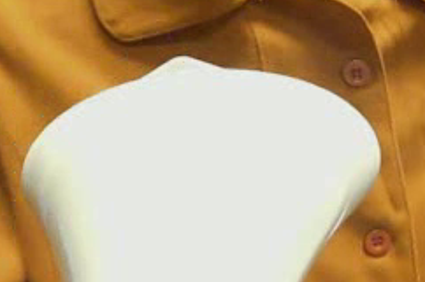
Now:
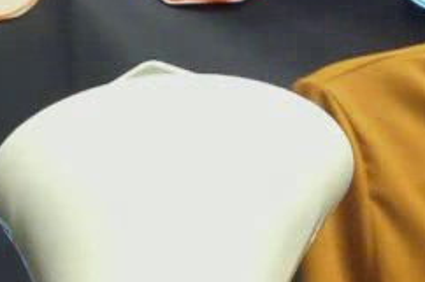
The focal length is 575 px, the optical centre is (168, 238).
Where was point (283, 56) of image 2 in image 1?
out of view
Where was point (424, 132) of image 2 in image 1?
out of view
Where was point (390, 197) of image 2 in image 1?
[0, 38]
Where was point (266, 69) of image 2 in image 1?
out of view
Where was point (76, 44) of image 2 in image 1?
out of view
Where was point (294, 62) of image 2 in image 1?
out of view
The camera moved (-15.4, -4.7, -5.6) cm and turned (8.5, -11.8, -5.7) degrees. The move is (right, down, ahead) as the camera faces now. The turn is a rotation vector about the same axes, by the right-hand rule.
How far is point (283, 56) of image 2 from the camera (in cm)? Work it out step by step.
Same point in image 1: out of view, so can't triangulate
Depth by eye ≈ 88.6 cm
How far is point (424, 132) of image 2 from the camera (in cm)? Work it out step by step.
Same point in image 1: out of view, so can't triangulate
Depth by eye ≈ 33.8 cm
